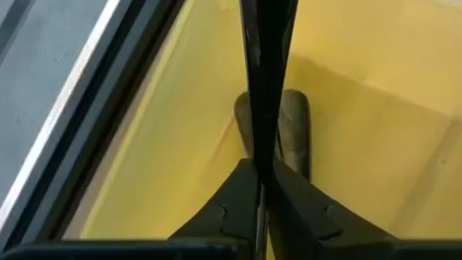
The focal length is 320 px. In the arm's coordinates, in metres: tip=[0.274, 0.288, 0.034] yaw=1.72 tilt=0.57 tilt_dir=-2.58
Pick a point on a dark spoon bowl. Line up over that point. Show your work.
Dark spoon bowl: pixel (295, 129)
Where the gripper would land: (276, 172)
Gap right in the picture: about 0.010 m
Gap up in the picture: about 0.018 m
Picture right, in the arm's axes = (cos(yaw), sin(yaw)) = (cos(1.72), sin(1.72)) = (-0.149, 0.989)
Picture up, in the arm's axes = (-sin(yaw), cos(yaw)) = (-0.989, -0.149)
Move = gap right * picture right + gap up * picture up = 0.010 * (-0.149, 0.989) + 0.018 * (-0.989, -0.149) = (-0.019, 0.007) m
Target = tip + move = (0.274, 0.288) + (-0.019, 0.007) = (0.255, 0.295) m
Distance to move = sqrt((-0.019)^2 + 0.007^2) = 0.02025 m
Lined up before the move (within 0.02 m)? 0.02025 >= 0.02, so no
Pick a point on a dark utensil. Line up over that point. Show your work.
Dark utensil: pixel (267, 46)
Where the gripper would land: (276, 172)
Gap right in the picture: about 0.009 m, after correcting for the viewing angle (in raw pixels, the point is left of the landing spot)
Gap up in the picture: about 0.028 m
Picture right, in the arm's axes = (cos(yaw), sin(yaw)) = (cos(1.72), sin(1.72)) = (-0.149, 0.989)
Picture up, in the arm's axes = (-sin(yaw), cos(yaw)) = (-0.989, -0.149)
Move = gap right * picture right + gap up * picture up = 0.009 * (-0.149, 0.989) + 0.028 * (-0.989, -0.149) = (-0.029, 0.005) m
Target = tip + move = (0.274, 0.288) + (-0.029, 0.005) = (0.245, 0.293) m
Distance to move = sqrt((-0.029)^2 + 0.005^2) = 0.029 m
Lined up before the move (within 0.02 m)? 0.029 >= 0.02, so no
